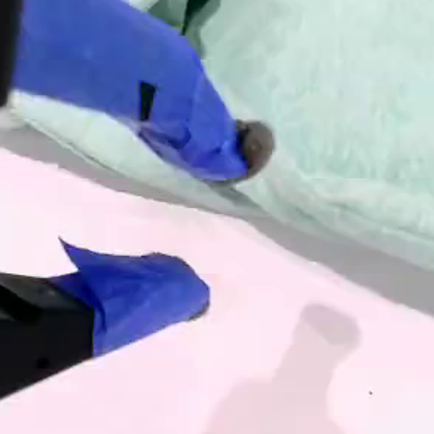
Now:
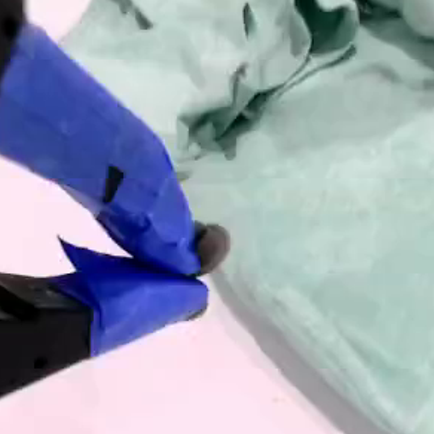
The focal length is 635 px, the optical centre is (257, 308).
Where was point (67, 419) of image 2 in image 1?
out of view
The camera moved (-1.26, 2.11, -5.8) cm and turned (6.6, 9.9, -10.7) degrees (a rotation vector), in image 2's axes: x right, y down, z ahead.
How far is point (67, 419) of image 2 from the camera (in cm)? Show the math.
In image 1: out of view, so can't triangulate
Depth by eye ≈ 21.7 cm
